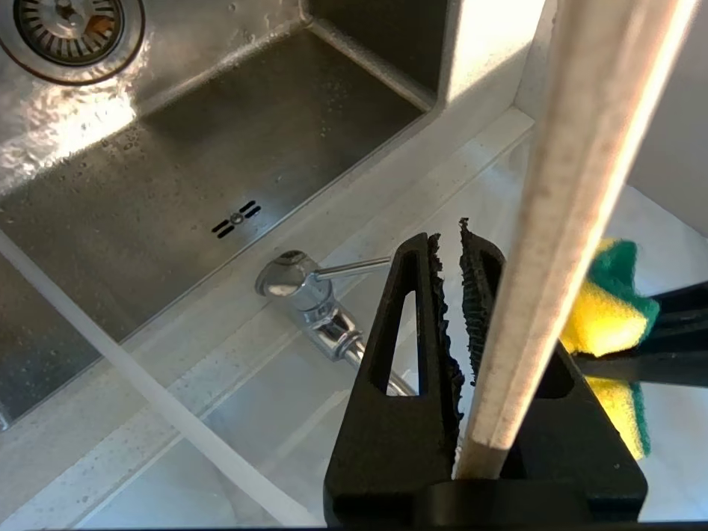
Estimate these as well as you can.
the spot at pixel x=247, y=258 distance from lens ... 0.462 metres
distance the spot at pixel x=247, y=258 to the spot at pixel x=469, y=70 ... 0.312 metres
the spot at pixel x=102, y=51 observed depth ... 0.471 metres
